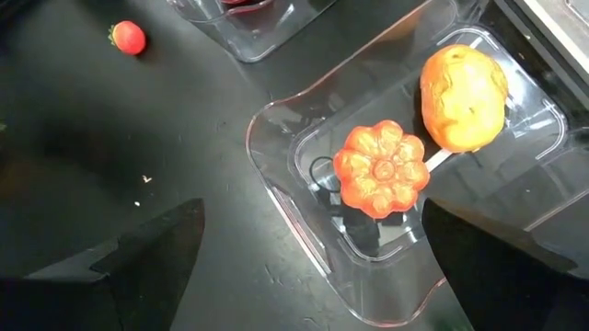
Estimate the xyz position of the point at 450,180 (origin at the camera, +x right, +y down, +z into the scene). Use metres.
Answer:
(0.150, 0.014, 0.283)

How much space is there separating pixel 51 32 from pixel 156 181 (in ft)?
0.847

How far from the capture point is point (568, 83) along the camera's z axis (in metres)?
0.260

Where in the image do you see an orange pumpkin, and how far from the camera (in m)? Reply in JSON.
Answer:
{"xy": [379, 167], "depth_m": 0.236}

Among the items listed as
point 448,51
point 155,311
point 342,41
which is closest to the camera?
point 155,311

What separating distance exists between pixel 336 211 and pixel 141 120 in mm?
248

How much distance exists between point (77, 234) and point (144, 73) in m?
0.209

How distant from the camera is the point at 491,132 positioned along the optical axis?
0.233m

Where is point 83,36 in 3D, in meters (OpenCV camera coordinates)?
(-0.268, -0.166, 0.381)

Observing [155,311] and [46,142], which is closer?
[155,311]

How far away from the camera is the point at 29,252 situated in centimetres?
36.6

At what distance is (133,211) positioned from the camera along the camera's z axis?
1.127 ft

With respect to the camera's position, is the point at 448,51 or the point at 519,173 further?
the point at 519,173

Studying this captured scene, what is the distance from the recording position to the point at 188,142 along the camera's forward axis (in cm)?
33.9

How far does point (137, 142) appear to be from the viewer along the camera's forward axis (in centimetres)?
35.1

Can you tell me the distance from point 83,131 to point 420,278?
416 mm

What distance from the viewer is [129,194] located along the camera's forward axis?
347 millimetres

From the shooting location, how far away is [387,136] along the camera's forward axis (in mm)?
242
